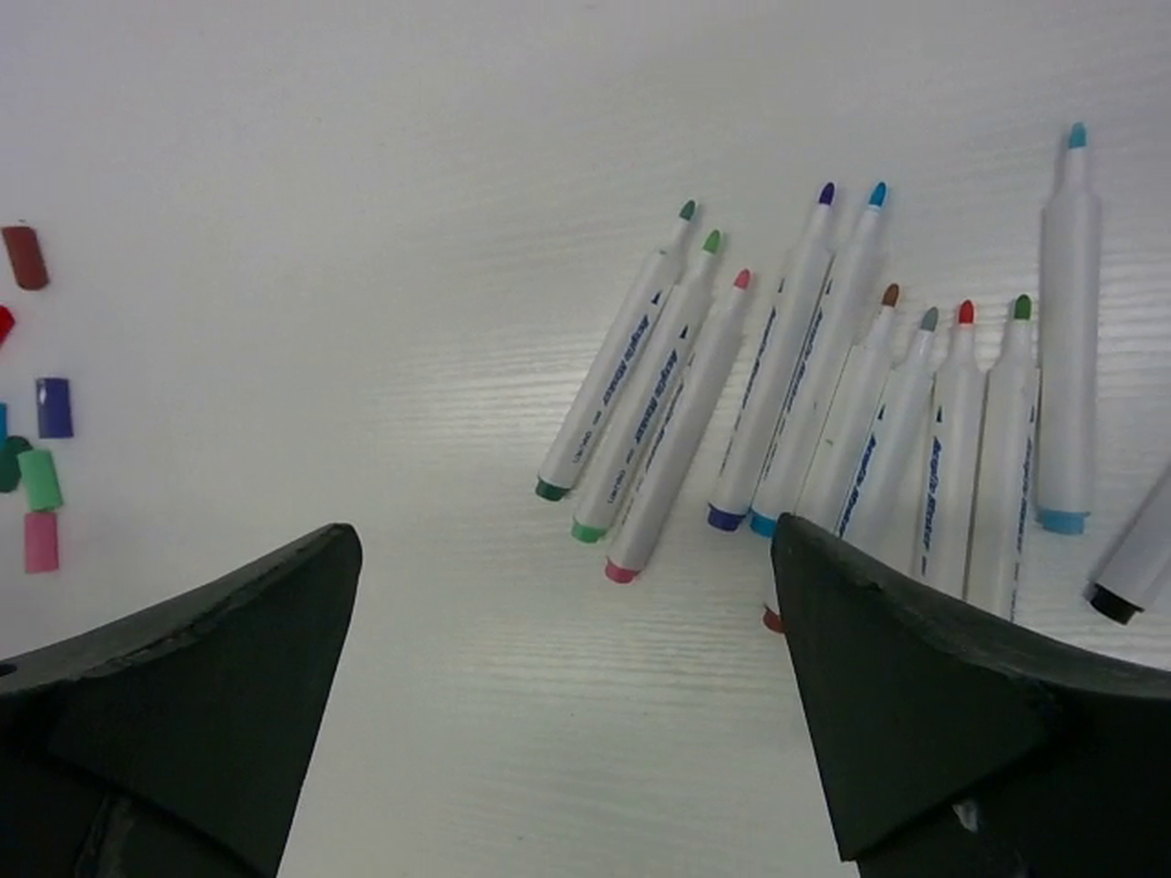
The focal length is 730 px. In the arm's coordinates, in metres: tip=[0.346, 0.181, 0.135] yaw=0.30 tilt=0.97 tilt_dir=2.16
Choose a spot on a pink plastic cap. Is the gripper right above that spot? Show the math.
Pink plastic cap: at (42, 558)
Spot straight below the gripper: (690, 510)
Gap right in the picture: about -0.334 m
Gap up in the picture: about -0.028 m
Picture right, in the arm's axes = (cos(yaw), sin(yaw)) = (cos(0.30), sin(0.30)) = (0.955, 0.296)
Picture up, in the arm's axes = (-sin(yaw), cos(yaw)) = (-0.296, 0.955)
Move = gap right * picture right + gap up * picture up = -0.334 * (0.955, 0.296) + (-0.028) * (-0.296, 0.955) = (-0.311, -0.126) m
Goal = tip + move = (0.346, 0.181) + (-0.311, -0.126) = (0.035, 0.055) m
Length of the move = sqrt((-0.311)^2 + (-0.126)^2) = 0.336 m
Lined up (within 0.02 m)? 0.336 >= 0.02, so no
